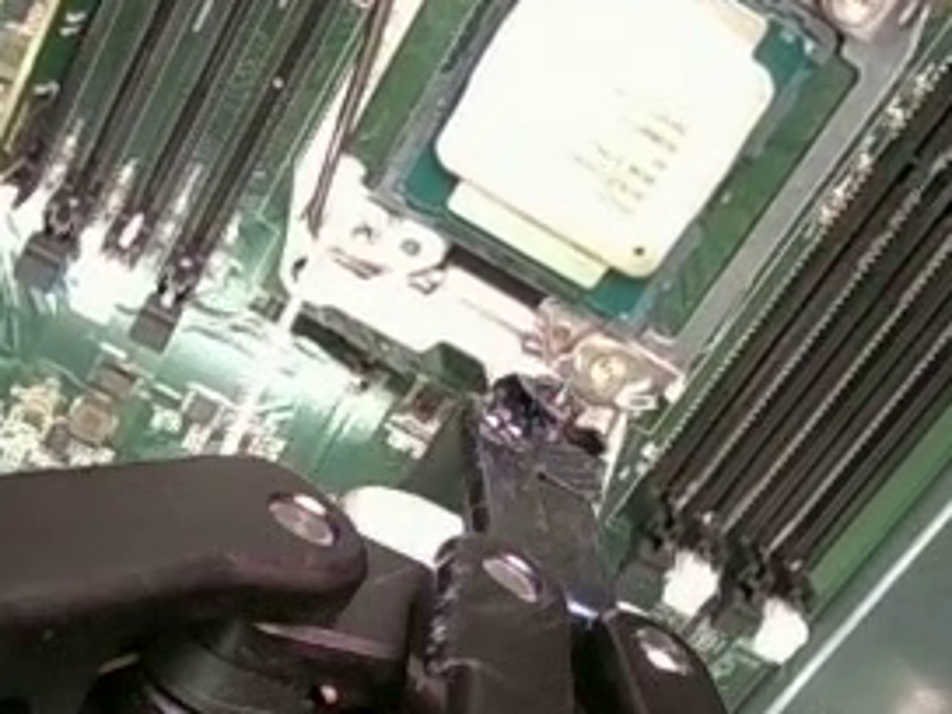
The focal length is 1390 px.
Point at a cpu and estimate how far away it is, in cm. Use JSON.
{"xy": [614, 103], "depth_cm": 21.5}
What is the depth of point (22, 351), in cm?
24.6
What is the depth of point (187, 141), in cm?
22.4
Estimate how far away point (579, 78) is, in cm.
21.4
